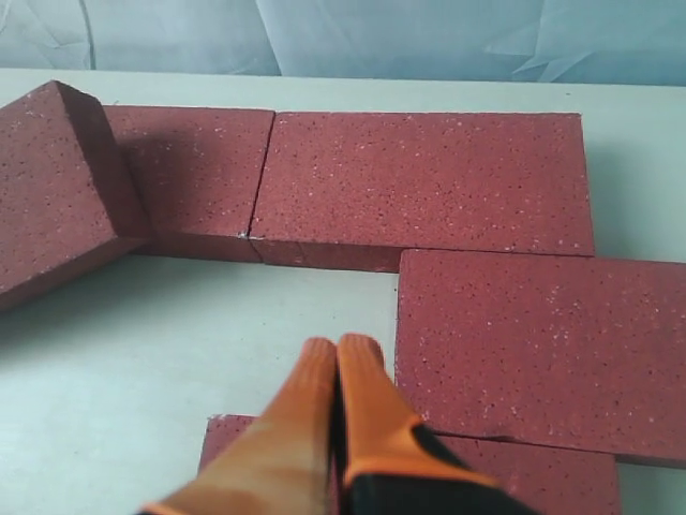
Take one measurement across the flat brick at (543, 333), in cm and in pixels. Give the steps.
Real size ≈ 11.5 cm
Endpoints: (538, 443), (548, 257)
Apparent size = √((548 − 538)² + (443 − 257)²) = 186 px
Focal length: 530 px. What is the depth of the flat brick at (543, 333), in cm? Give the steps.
Depth = focal length × real size ÷ apparent size = 530 × 11.5 ÷ 186 = 32.8 cm
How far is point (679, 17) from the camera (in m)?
0.408
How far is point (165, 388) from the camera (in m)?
0.393
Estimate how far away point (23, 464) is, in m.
0.380
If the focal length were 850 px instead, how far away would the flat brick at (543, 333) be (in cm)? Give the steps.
Depth = focal length × real size ÷ apparent size = 850 × 11.5 ÷ 186 = 52.6 cm
